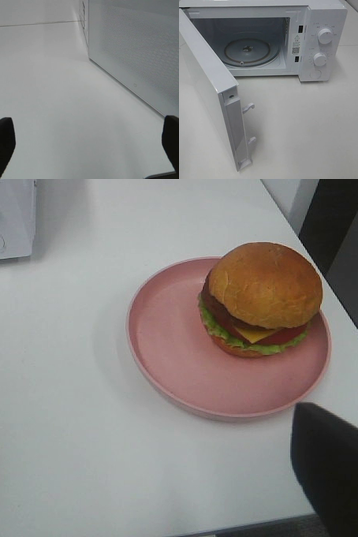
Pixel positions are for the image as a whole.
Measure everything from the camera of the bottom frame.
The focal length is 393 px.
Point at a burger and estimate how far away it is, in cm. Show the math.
Position in the image: (262, 297)
Endpoints: (233, 354), (285, 246)
Size in the image = sqrt((285 - 233)**2 + (354 - 246)**2) = 120 px
Real size ~ 11.4 cm
Depth = focal length * real size / size in the image = 393 * 11.4 / 120 = 37.3 cm
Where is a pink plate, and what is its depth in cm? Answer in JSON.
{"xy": [179, 349], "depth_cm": 42.0}
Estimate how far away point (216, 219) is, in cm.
56.7
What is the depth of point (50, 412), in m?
0.383
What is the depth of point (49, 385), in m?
0.401
